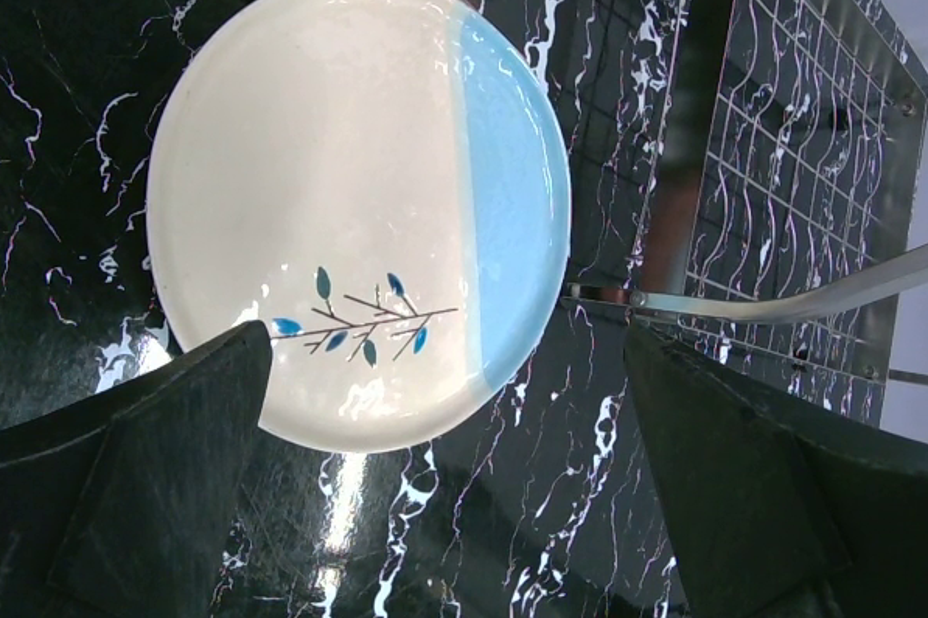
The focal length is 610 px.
Do you know how far the fingertips are from the plate at [359, 174] (inches)?
About 5.1 inches

